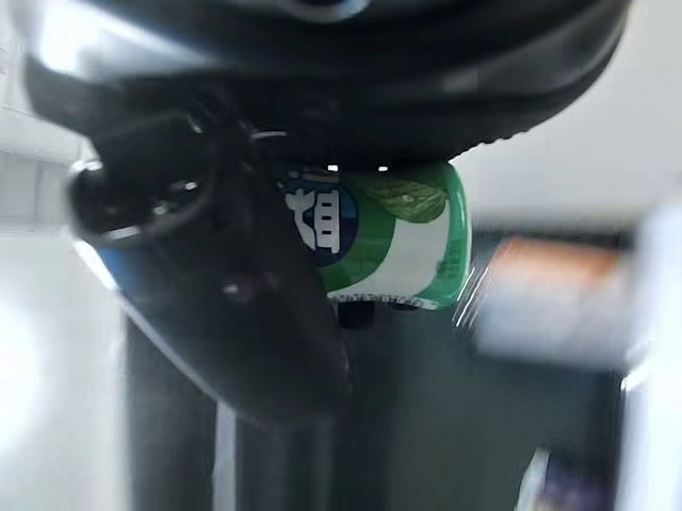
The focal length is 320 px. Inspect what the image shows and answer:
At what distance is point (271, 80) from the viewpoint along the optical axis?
0.060 m

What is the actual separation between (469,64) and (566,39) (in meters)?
0.025

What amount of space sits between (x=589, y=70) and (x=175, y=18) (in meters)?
0.105

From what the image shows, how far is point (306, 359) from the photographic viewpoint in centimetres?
7.6

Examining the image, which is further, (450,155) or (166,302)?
(450,155)

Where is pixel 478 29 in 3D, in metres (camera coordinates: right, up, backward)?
(0.029, 0.049, -0.067)

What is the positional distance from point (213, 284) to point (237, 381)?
2.6 cm

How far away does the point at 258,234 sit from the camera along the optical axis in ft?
0.205

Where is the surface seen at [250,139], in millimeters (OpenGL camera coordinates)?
(-18, 26, -66)

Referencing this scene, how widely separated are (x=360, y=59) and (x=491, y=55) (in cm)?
3.3

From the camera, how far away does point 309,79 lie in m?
0.061

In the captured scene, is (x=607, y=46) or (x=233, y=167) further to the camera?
(x=607, y=46)

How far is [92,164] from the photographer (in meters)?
0.060

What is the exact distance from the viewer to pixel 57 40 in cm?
5.2

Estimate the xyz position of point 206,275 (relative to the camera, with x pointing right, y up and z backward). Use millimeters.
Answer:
(-26, -2, -62)

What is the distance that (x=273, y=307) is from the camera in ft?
0.219

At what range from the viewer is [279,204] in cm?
6.9

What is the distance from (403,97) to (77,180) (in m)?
0.065

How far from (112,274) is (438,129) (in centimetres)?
7.6

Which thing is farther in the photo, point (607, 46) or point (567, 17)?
point (607, 46)

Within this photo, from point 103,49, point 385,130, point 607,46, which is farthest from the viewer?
point 607,46

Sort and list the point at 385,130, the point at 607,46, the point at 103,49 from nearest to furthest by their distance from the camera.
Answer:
the point at 103,49 < the point at 385,130 < the point at 607,46

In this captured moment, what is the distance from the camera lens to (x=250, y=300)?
0.212 feet
